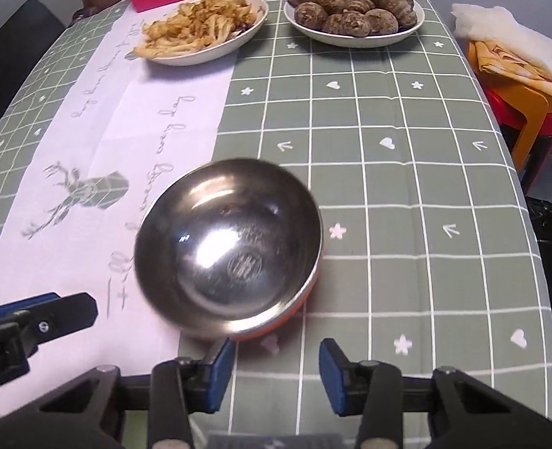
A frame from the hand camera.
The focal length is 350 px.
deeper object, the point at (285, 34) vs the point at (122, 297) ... the point at (285, 34)
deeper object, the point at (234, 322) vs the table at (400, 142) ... the table at (400, 142)
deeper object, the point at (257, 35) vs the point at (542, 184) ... the point at (542, 184)
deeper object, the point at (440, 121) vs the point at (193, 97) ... the point at (193, 97)
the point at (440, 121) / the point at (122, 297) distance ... 14 in
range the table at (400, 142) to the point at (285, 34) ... 10 in
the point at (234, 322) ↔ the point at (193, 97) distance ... 12 in
